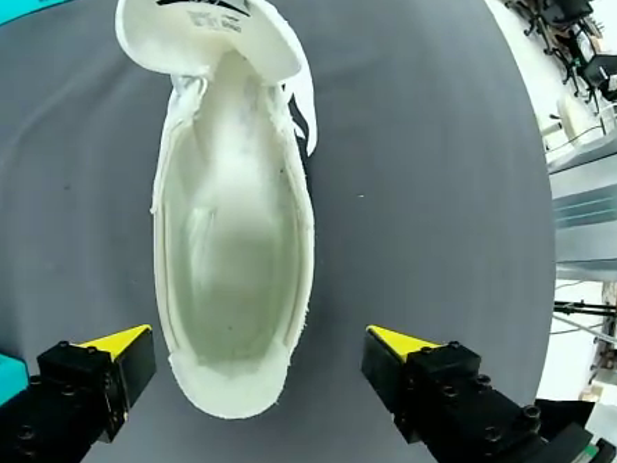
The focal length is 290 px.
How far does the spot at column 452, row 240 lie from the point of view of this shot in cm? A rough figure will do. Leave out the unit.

27

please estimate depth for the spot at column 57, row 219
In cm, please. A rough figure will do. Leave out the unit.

17

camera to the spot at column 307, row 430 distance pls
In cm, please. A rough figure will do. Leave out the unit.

22

